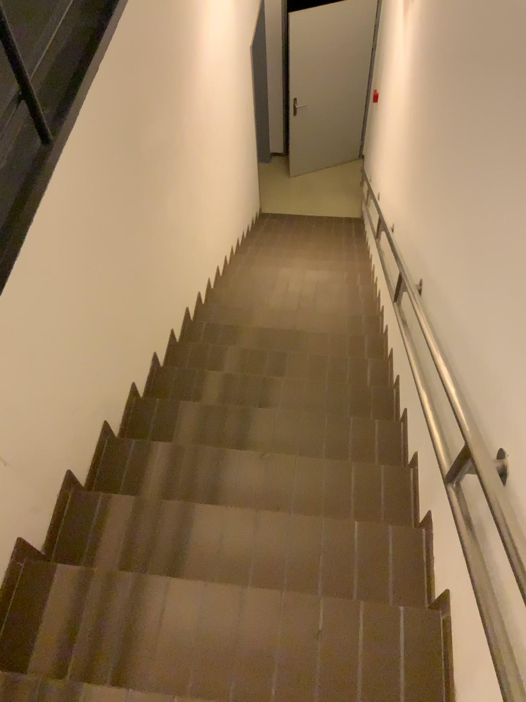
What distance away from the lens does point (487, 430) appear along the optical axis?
4.35 feet

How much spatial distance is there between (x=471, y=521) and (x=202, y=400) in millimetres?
1588

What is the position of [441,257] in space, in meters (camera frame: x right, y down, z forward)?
(0.59, -0.28, 1.93)

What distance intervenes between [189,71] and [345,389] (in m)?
1.89

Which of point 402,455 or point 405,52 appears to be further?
point 405,52

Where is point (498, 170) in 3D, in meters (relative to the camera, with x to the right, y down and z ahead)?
(0.56, -0.41, 1.39)

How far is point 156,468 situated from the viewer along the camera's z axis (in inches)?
86.2

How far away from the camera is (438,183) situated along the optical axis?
6.97ft

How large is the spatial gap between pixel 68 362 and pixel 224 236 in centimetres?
292

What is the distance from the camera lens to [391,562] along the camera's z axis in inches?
69.1

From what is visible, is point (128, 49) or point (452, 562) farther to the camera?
point (128, 49)

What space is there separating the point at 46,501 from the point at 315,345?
6.05 feet

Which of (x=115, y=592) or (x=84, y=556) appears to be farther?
(x=84, y=556)

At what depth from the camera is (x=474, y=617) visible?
1335mm

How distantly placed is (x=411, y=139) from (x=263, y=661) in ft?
8.12

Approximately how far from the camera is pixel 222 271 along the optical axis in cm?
445

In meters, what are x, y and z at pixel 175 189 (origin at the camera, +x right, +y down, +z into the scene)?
(-0.45, -0.80, 3.05)

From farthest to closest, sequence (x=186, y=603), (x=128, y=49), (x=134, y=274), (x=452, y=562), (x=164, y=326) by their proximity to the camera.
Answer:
(x=164, y=326) → (x=134, y=274) → (x=128, y=49) → (x=186, y=603) → (x=452, y=562)

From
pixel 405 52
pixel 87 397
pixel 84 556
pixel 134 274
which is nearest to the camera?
pixel 84 556

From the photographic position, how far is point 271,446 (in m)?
2.35

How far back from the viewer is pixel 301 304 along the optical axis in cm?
390

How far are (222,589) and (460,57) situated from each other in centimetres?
175

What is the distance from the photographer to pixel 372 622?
5.08 feet
